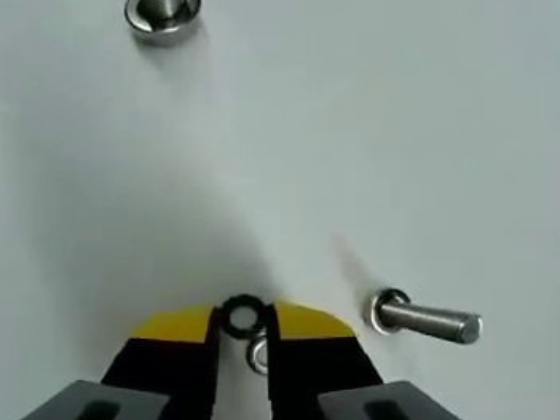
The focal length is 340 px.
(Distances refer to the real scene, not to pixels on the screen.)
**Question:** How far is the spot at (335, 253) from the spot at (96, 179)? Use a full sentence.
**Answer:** Taking depth into account, the spot at (335, 253) and the spot at (96, 179) are 106 mm apart.

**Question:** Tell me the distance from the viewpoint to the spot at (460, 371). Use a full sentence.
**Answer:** The distance from the camera to the spot at (460, 371) is 145 mm.

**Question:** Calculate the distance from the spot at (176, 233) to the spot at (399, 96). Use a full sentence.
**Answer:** Going straight from the spot at (176, 233) to the spot at (399, 96) covers 126 mm.

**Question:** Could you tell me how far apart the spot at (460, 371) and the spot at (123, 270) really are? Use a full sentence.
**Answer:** As the crow flies, the spot at (460, 371) to the spot at (123, 270) is 171 mm.

